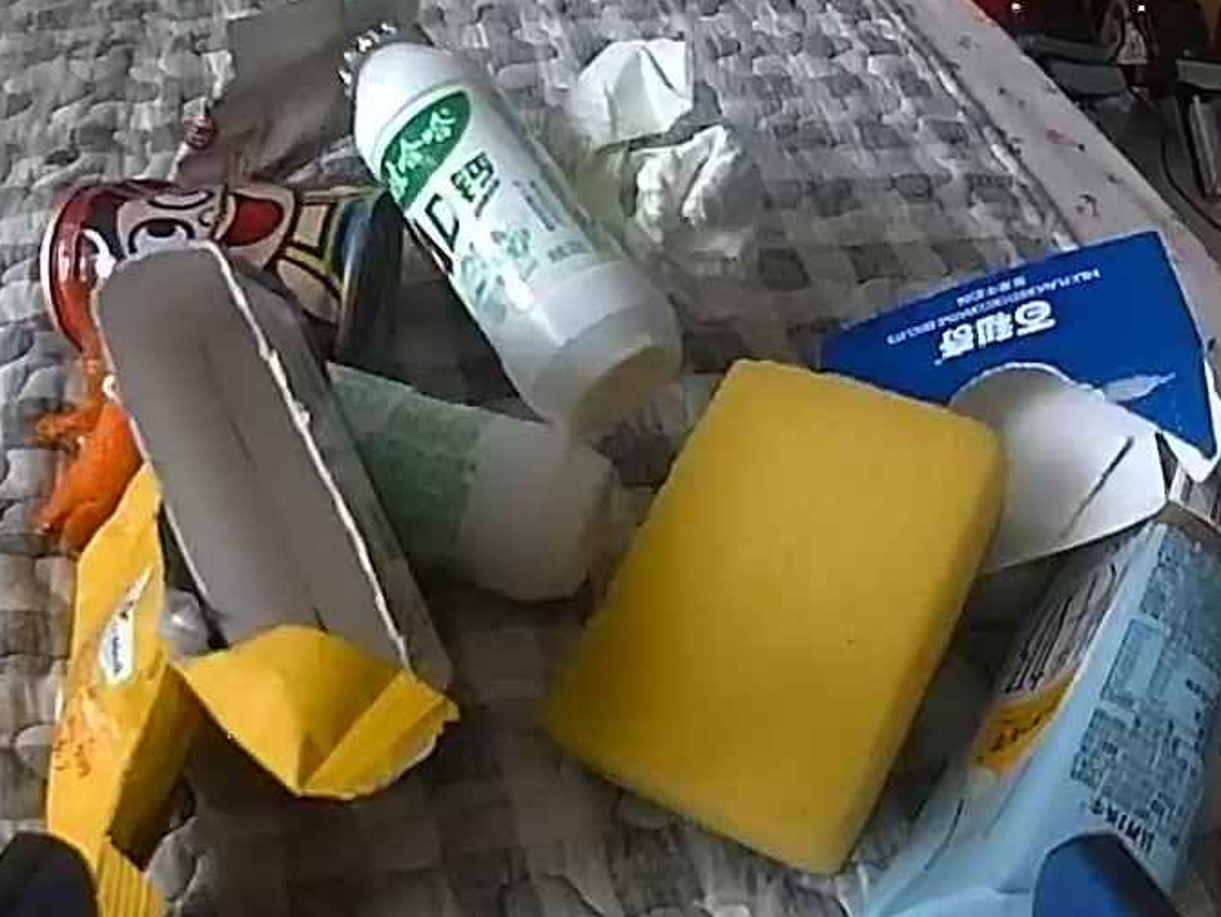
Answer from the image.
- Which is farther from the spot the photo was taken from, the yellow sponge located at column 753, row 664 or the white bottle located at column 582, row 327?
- the white bottle
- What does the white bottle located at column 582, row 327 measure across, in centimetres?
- 3.3 cm
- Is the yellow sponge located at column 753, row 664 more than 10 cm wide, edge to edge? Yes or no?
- no
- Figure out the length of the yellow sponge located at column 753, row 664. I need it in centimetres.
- 8.7 cm
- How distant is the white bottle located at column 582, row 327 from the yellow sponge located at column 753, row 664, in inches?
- 3.1 in
